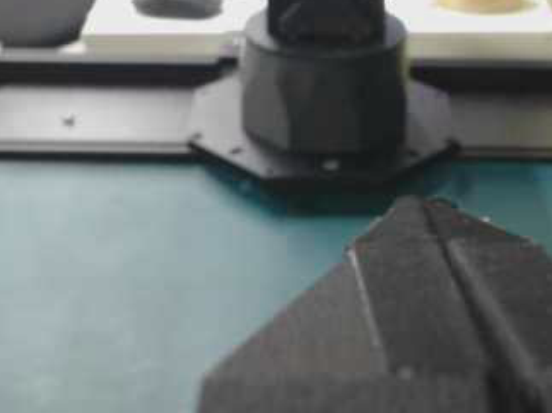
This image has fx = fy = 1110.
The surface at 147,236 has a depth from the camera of 54 centimeters.
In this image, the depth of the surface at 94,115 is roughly 67 centimeters.
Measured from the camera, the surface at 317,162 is 55 centimeters away.
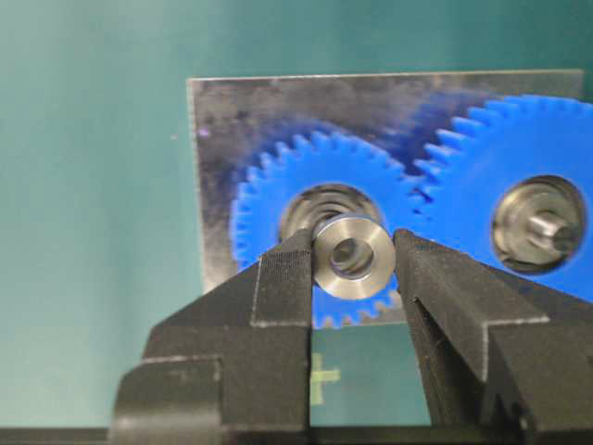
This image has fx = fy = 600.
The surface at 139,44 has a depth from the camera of 24 centimeters.
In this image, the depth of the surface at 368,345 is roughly 28 centimeters.
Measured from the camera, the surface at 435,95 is 23 centimeters away.
